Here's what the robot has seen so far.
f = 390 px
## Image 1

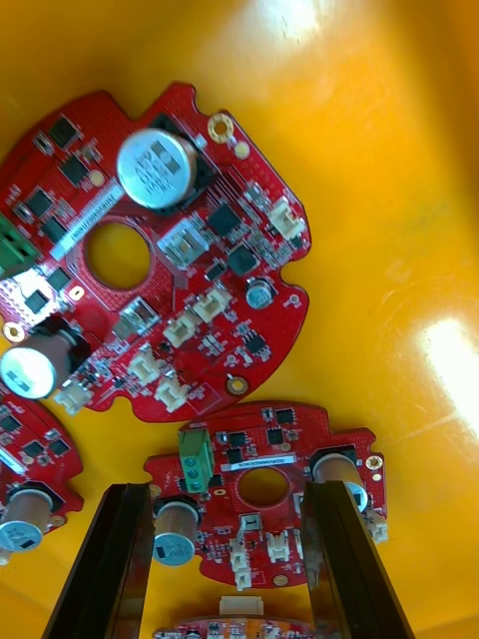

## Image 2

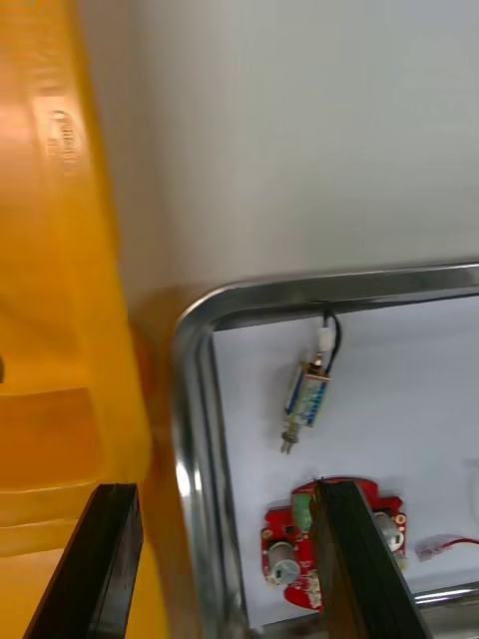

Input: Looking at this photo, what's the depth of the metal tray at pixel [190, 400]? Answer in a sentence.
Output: The camera sees the metal tray at pixel [190, 400] at a depth of 18.2 cm.
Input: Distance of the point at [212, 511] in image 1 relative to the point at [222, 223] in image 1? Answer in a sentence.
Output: The segment joining the point at [222, 223] in image 1 and the point at [212, 511] in image 1 has a length of 11.4 cm.
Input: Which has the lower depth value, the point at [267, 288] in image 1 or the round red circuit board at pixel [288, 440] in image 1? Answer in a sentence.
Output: Looking at the point at [267, 288] in image 1 and the round red circuit board at pixel [288, 440] in image 1, the camera sits closer to the point at [267, 288] in image 1.
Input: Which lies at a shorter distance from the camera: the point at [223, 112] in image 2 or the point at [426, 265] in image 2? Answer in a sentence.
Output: Out of the point at [223, 112] in image 2 and the point at [426, 265] in image 2, closest to the camera is the point at [223, 112] in image 2.
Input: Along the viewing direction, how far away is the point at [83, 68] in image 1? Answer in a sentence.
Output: Relative to the camera, the point at [83, 68] in image 1 sits at a depth of 9.0 cm.
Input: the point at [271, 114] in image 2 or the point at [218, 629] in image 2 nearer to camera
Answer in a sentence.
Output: Of the point at [271, 114] in image 2 and the point at [218, 629] in image 2, the one in front from the camera's view is the point at [271, 114] in image 2.
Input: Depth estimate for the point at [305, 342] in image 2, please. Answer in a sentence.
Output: The camera is separated from the point at [305, 342] in image 2 by 20.5 cm.
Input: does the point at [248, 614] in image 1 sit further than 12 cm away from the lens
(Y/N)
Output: Y
